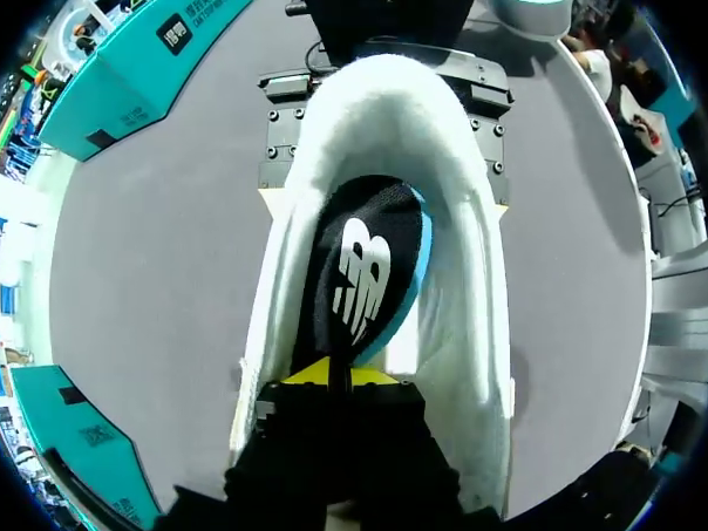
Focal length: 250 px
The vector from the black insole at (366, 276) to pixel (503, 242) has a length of 11 centimetres.
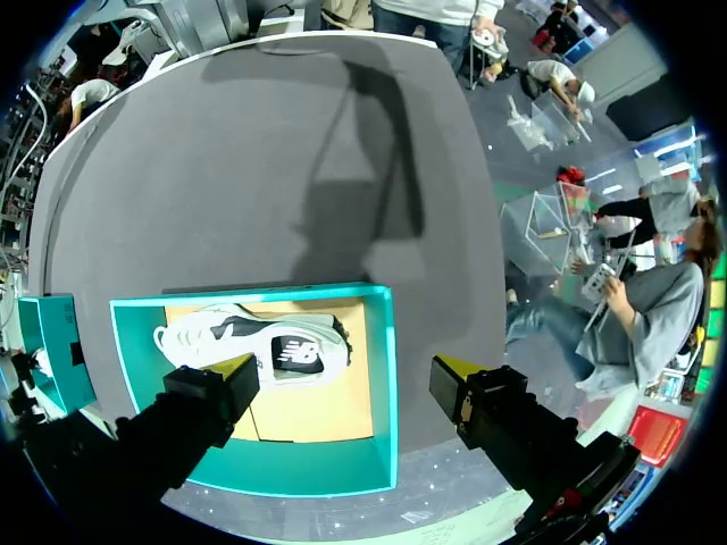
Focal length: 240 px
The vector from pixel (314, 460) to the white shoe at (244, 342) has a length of 24 centimetres.
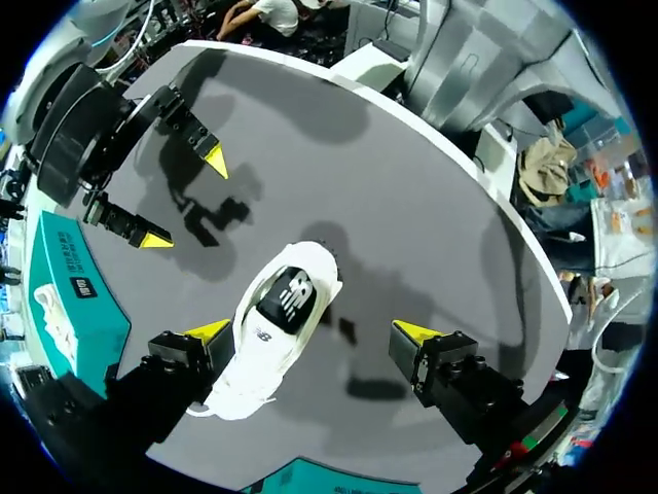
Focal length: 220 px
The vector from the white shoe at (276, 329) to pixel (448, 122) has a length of 72 centimetres.
